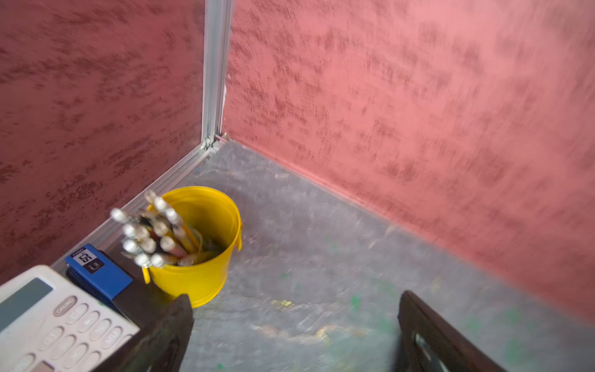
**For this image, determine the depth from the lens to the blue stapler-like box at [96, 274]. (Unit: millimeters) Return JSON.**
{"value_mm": 223}

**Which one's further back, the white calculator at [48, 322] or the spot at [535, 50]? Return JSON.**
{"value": "spot at [535, 50]"}

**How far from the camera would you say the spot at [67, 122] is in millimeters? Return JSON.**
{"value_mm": 228}

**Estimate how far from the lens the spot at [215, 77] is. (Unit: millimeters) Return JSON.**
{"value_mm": 424}

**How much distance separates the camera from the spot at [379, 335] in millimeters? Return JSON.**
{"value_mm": 324}

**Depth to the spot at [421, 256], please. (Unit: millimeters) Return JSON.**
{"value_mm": 467}

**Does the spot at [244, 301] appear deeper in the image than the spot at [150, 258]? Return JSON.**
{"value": true}

